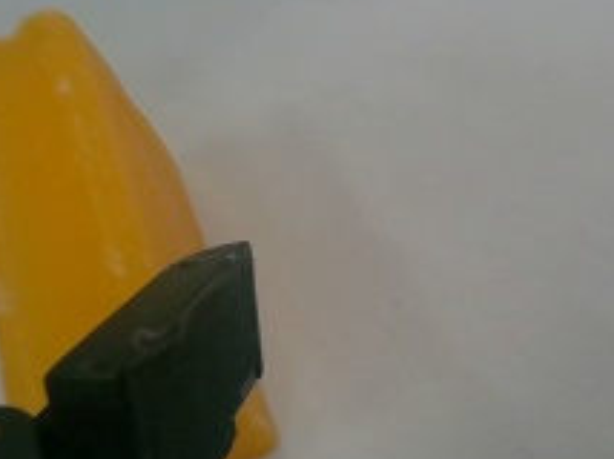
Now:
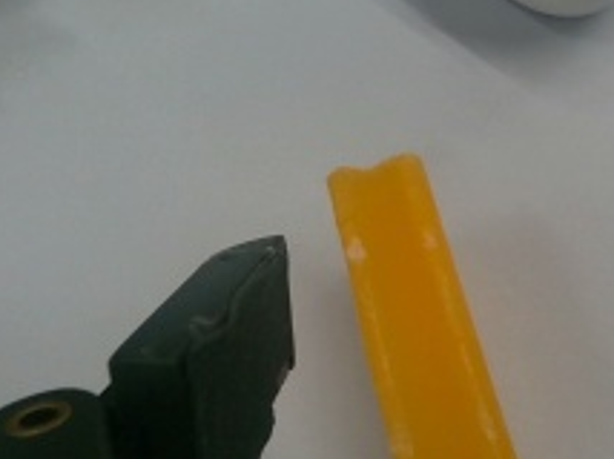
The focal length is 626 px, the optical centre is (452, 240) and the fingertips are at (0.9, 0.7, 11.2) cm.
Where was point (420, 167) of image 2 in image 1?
[75, 32]
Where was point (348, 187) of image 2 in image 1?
out of view
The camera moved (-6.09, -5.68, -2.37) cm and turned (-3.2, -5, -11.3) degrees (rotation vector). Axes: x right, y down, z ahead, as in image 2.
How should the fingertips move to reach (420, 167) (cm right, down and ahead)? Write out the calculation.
Same point in image 1: (75, 32)
Lens distortion: small
Without the rotation = (75, 32) rotated by (3.2, 5, 11.3) degrees = (187, -61)
Disparity in x = 187 - 420 = -233 px
Pixels from centre = 187 - 452 = -265 px
Depth = (focal length × move right - pixels from centre × move ahead) / disparity = (626 × (-6.09) - (-265) × (-2.37)) / (-233) = (-3812.34 - 628.05) / (-233) = -4440.39 / (-233) = 19.1 cm
Right of the camera = (x - centre x) × depth / focal length = (420 - 452) × 19.1 / 626 = -1.0 cm
Down from the camera = (y - centre y) × depth / focal length = (167 - 240) × 19.1 / 626 = -2.2 cm
From the fingertips = (right, down, depth) - fingertips = (-1.0, -2.2, 19.1) - (0.9, 0.7, 11.2) = (-1.9, -2.9, 7.9) cm
Would the fingertips close on that exact spot? no
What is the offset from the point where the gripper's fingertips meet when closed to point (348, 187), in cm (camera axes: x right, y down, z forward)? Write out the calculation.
Same point in image 1: out of view, so can't triangulate
Depth ≈ 17.8 cm
Right of the camera = (x - centre x) × depth / focal length = (348 - 452) × 17.8 / 626 = -3.0 cm
Down from the camera = (y - centre y) × depth / focal length = (187 - 240) × 17.8 / 626 = -1.5 cm
From the fingertips = (right, down, depth) - fingertips = (-3.0, -1.5, 17.8) - (0.9, 0.7, 11.2) = (-3.9, -2.2, 6.6) cm
Would the fingertips close on that exact spot? no
